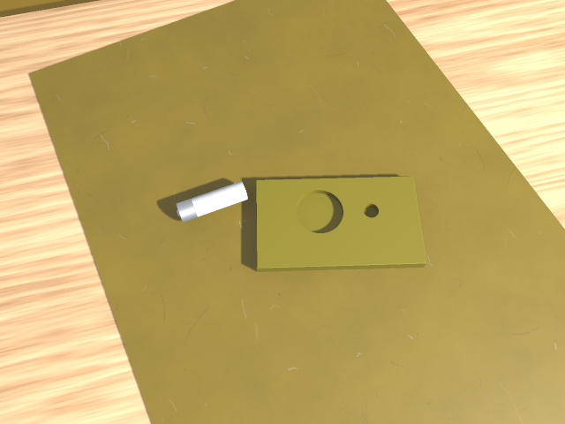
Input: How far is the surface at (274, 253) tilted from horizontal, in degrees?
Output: 0
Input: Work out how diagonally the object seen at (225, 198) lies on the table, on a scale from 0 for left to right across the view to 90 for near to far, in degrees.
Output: 22
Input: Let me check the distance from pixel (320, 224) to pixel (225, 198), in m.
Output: 0.07
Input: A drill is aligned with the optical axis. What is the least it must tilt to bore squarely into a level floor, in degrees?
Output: 24
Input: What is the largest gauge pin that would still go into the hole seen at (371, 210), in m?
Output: 0.01
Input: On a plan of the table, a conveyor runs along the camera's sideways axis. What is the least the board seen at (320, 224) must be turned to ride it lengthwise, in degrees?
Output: 2
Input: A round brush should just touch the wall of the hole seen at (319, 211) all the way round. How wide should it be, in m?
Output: 0.03
